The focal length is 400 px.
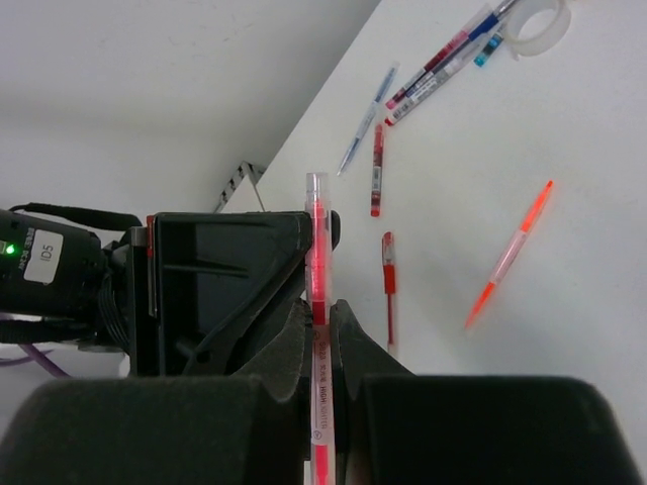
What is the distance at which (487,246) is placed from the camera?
1.121ft

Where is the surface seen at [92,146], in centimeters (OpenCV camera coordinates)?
(-37.5, -15.8, 62.6)

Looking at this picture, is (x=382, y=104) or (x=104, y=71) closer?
(x=382, y=104)

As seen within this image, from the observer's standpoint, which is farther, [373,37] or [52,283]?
[373,37]

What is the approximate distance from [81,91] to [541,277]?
0.634 metres

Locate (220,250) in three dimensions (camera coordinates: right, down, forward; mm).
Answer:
(-46, 2, 170)

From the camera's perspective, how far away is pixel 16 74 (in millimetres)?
527

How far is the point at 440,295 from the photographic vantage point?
1.195 feet

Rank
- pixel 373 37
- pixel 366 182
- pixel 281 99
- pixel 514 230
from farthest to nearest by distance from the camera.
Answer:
1. pixel 281 99
2. pixel 373 37
3. pixel 366 182
4. pixel 514 230

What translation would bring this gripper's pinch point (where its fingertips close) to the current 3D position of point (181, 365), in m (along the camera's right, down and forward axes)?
(-0.067, 0.033, 0.038)

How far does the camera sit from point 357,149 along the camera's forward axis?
0.496 metres

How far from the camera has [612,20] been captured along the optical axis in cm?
30.8

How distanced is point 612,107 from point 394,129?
0.213 metres

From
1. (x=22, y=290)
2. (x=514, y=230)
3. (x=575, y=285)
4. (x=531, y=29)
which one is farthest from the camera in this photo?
(x=531, y=29)

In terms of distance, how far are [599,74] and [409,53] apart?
21.8 centimetres

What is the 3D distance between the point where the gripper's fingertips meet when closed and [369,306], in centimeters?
28.2

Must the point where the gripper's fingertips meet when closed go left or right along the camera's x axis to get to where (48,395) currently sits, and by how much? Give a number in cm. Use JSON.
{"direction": "left", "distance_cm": 2.2}

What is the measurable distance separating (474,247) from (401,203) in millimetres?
101

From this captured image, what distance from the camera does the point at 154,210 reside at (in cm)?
74.7

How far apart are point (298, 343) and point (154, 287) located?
11.3 cm

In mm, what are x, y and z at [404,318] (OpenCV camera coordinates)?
(74, 72, 387)

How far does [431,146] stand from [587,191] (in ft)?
0.525

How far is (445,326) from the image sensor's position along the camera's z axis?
35.3 cm

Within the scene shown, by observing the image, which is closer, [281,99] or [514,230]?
[514,230]

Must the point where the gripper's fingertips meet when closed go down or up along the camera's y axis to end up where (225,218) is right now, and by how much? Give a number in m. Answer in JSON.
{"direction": "up", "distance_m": 0.034}

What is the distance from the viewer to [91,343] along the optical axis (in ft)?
0.870

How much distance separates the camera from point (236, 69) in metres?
0.619
